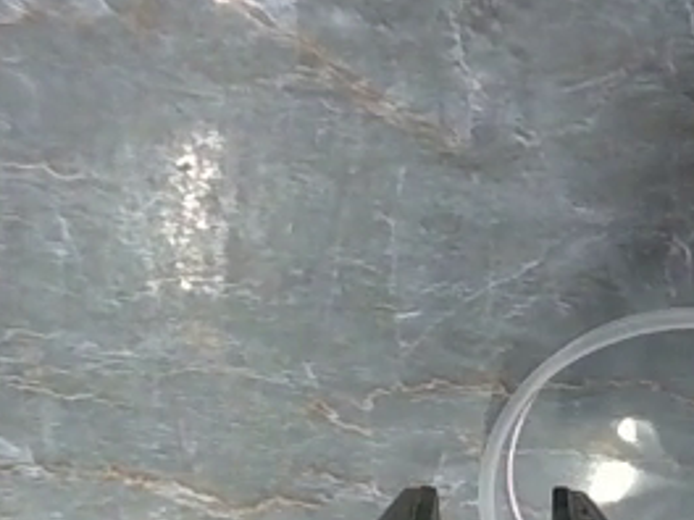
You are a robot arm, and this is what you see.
(1) Checking: how far is the spot at pixel column 561, row 27 from my camera right now? (in centimeters)
Solution: ~14.1 centimetres
(2) Quick one: depth of the spot at pixel column 663, row 311? (in centimeters)
Solution: ~15.0 centimetres
(3) what is distance of the spot at pixel column 621, row 151 to the camera
(in centimeters)
Solution: ~14.4 centimetres
(4) From the camera, how far is the spot at pixel column 195, row 395? (in centimeters)
Solution: ~17.6 centimetres
(5) What's the camera depth reading for the spot at pixel column 340, row 326? (in centimeters)
Solution: ~16.4 centimetres
(6) depth of the spot at pixel column 159, row 319
(in centimeters)
Solution: ~17.2 centimetres
(7) How far is the spot at pixel column 77, row 458 from where the picture was taken? (in centimeters)
Solution: ~18.6 centimetres
